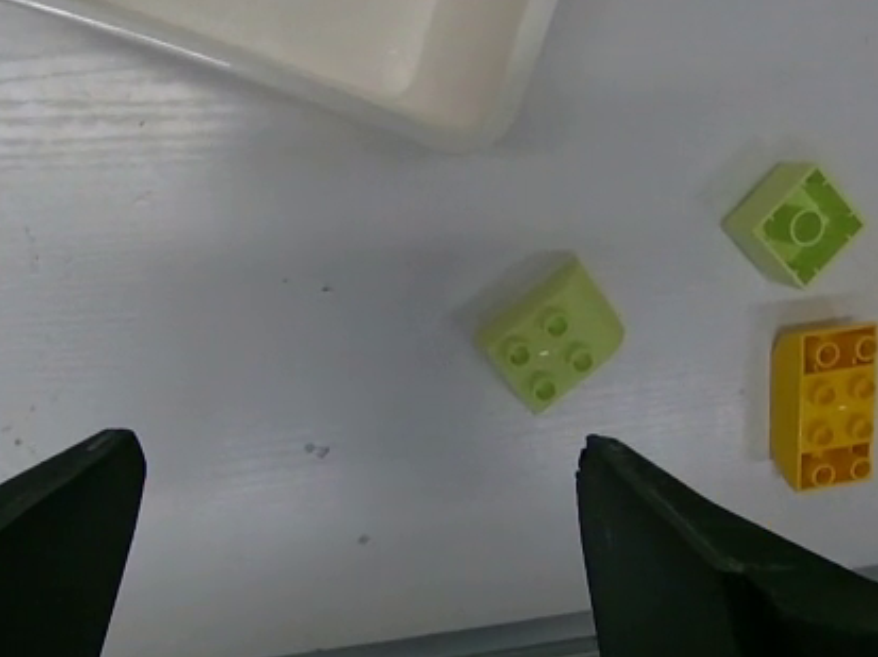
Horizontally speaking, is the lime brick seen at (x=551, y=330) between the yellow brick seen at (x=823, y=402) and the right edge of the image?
no
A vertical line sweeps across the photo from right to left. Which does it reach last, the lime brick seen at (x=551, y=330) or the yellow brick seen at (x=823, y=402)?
the lime brick
